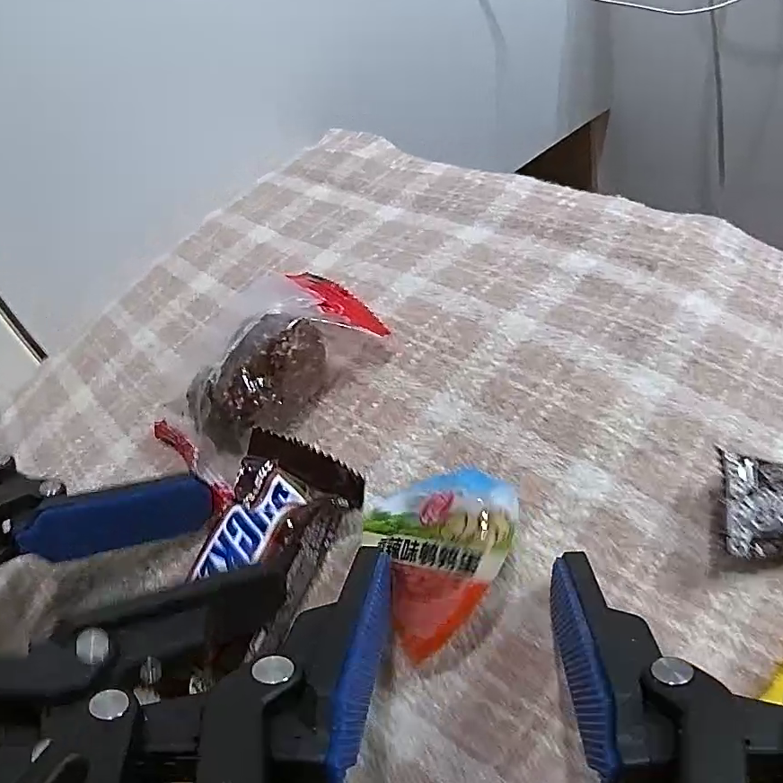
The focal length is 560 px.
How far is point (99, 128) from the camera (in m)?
0.206
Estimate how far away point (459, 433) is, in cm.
15.5
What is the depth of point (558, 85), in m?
0.478
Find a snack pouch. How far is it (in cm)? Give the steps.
Position in the image: (444, 529)
Opposite edges: (425, 479), (473, 611)
Size in pixels = √((473 − 425)² + (611 − 479)²) = 140 px
Real size ≈ 3.1 cm
Depth = focal length × real size / size in pixels = 560 × 3.1 / 140 = 12.4 cm
